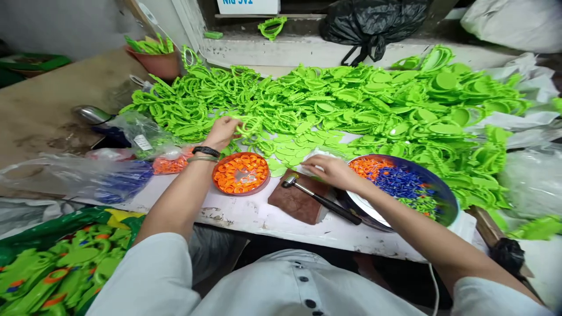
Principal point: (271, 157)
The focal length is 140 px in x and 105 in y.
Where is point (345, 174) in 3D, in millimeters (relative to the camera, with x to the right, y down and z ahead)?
(143, 43, 265)

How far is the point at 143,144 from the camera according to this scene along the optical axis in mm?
432

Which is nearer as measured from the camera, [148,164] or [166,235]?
[166,235]

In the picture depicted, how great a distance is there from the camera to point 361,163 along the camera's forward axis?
1.458 ft

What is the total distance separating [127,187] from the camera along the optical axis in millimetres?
397

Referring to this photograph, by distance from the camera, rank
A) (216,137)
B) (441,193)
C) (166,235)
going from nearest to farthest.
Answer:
(166,235)
(216,137)
(441,193)

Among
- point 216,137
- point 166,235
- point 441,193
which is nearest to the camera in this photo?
point 166,235

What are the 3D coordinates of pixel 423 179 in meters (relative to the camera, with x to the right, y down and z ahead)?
(0.469, 0.088, 0.421)

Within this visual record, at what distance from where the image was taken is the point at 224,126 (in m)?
0.33

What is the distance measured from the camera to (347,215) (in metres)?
0.34

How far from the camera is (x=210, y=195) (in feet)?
1.37

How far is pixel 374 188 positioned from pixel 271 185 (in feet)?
0.87

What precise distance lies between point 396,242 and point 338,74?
28.29 inches

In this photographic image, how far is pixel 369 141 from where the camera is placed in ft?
1.61

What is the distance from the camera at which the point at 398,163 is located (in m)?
0.46

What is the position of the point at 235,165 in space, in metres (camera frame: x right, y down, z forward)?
(-0.119, 0.034, 0.452)

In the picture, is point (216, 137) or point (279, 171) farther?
point (279, 171)

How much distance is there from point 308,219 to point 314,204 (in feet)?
0.16

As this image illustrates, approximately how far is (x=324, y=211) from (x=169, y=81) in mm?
970

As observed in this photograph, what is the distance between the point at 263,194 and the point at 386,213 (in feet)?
0.94

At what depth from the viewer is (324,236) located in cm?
34.2

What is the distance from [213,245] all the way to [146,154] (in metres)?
0.55
